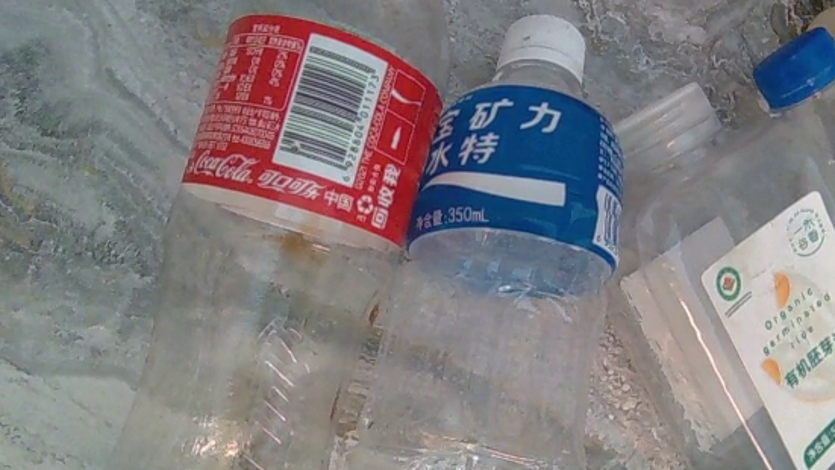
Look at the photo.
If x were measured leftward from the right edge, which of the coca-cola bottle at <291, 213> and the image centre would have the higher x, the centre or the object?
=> the object
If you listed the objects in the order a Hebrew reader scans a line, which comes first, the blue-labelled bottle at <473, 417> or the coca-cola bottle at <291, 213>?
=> the blue-labelled bottle
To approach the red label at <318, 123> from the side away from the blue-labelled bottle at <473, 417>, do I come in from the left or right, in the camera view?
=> left
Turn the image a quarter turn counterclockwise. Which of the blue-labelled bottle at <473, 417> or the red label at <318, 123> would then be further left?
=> the red label
